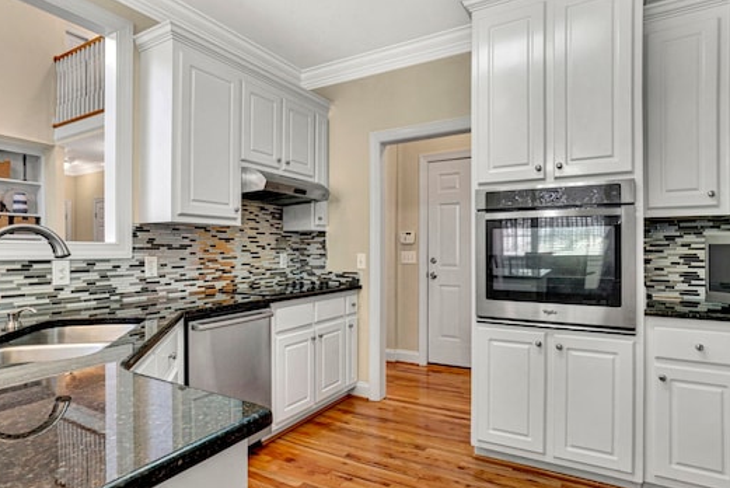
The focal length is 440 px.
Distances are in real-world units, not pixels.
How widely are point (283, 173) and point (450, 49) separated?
1.46 metres

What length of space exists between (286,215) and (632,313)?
2.56m

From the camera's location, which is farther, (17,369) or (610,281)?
(610,281)

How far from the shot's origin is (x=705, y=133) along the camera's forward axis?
7.37 ft

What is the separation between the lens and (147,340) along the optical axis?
1.35 m

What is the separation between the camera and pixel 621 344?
2109mm

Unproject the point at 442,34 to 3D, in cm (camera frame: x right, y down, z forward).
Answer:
(53, -145, 306)

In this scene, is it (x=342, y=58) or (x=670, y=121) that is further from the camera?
(x=342, y=58)

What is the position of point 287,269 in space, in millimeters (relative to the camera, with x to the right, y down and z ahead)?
(-646, 220, 3659)

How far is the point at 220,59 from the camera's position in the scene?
2677mm

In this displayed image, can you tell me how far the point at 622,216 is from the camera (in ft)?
6.93

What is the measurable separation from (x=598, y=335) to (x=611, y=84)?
1.23 meters

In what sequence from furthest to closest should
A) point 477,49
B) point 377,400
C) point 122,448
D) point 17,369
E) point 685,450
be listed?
point 377,400
point 477,49
point 685,450
point 17,369
point 122,448

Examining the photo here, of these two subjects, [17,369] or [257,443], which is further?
[257,443]

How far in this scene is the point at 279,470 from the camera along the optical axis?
2323 mm

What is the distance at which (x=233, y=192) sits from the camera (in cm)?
276

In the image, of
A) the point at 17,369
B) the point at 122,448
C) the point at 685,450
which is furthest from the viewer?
the point at 685,450

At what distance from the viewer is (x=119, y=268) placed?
241 centimetres

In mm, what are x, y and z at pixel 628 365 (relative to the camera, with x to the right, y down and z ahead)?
(1261, 583, 2094)

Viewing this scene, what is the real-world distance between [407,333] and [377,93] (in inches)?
98.5

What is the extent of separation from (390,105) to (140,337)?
8.43 ft

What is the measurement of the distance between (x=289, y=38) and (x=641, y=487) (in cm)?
338

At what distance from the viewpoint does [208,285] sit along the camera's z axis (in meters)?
2.95
